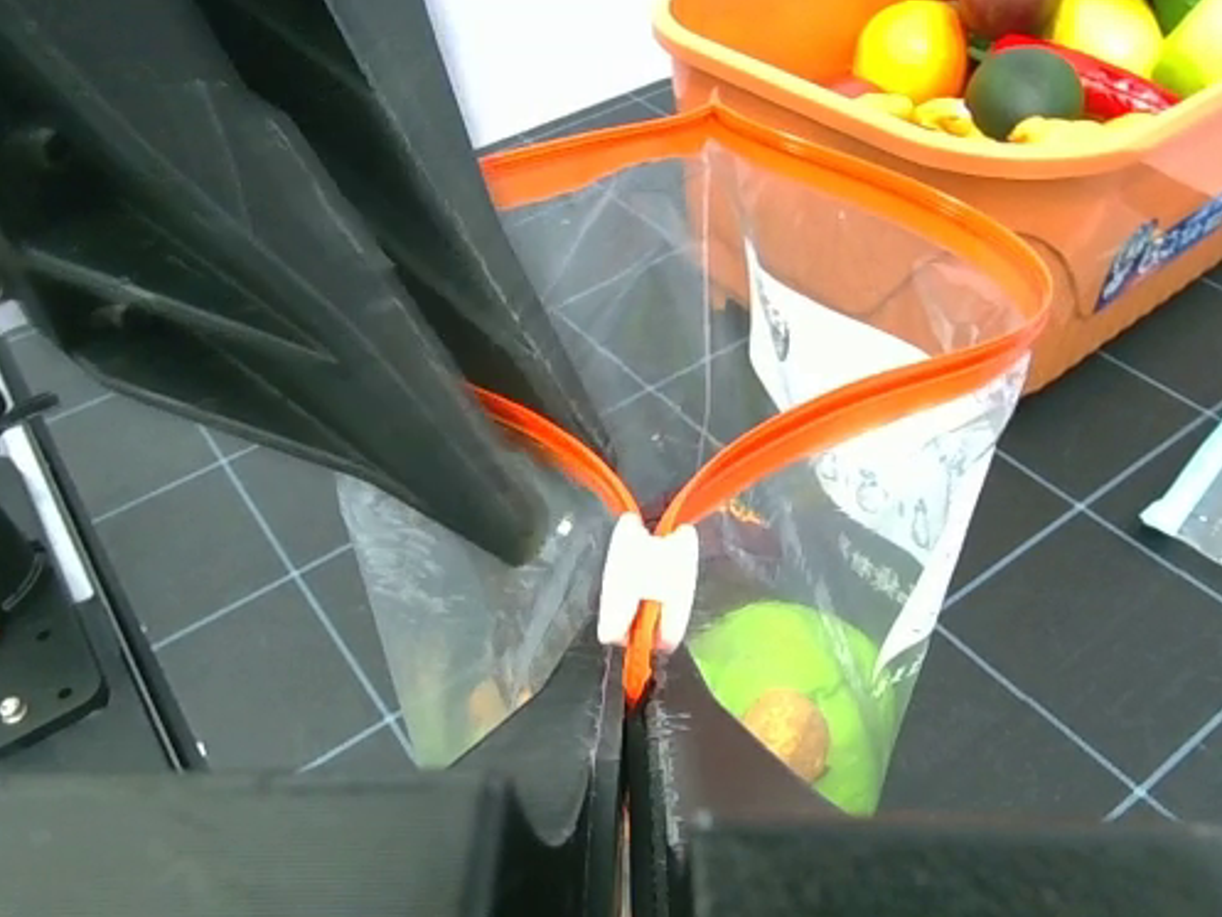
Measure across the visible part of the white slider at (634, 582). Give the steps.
Physical span ≈ 1.1 cm
Edges: (602, 576), (694, 594)
Span in the image = √((694 - 602)² + (594 - 576)²) = 94 px
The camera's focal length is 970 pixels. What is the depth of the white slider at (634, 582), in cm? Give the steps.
Depth = focal length × physical span / span in the image = 970 × 1.1 / 94 = 11.4 cm
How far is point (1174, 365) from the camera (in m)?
0.535
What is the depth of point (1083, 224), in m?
0.405
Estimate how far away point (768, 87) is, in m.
0.425
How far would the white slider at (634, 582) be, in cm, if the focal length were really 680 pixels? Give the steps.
Depth = focal length × physical span / span in the image = 680 × 1.1 / 94 = 8.0 cm
